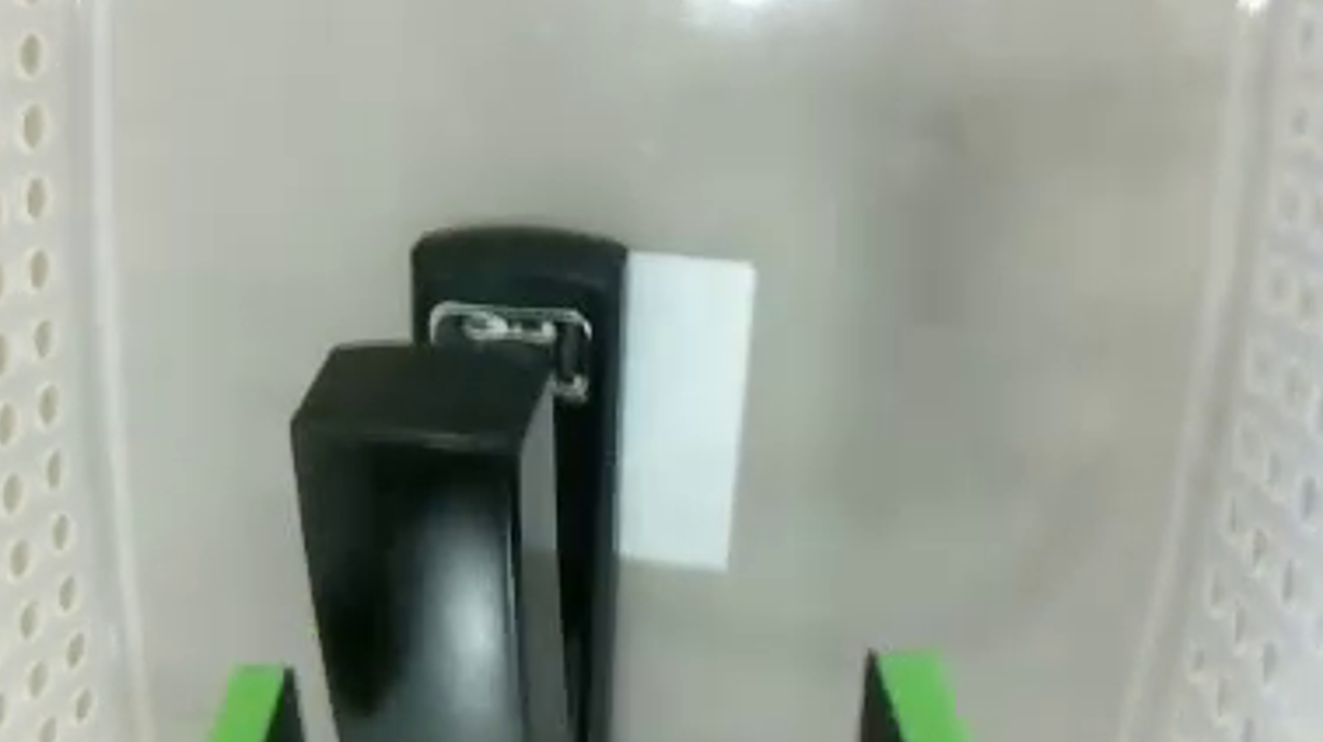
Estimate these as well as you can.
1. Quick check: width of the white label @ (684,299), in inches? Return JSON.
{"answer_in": 0.7}
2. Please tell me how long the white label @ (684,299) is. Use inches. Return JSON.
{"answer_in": 2.0}
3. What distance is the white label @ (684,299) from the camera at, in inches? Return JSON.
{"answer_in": 7.5}
